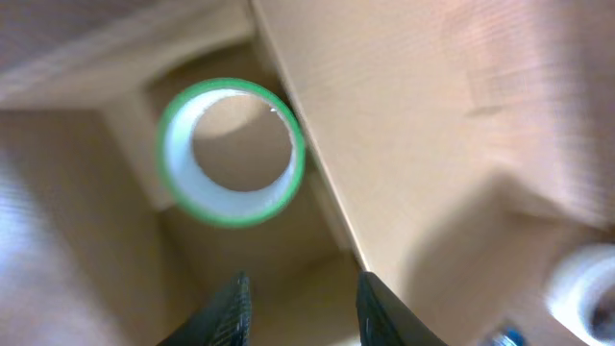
Operator: Cutting a strip off one side of this photo to lose the green tape roll @ (229, 208) but keep the white tape roll @ (581, 286), which side should I cut, right or left?
Robot: left
Operator: In a horizontally flipped copy of this photo, which side would the white tape roll @ (581, 286) be on compared with the green tape roll @ (229, 208), left or right?
Robot: left
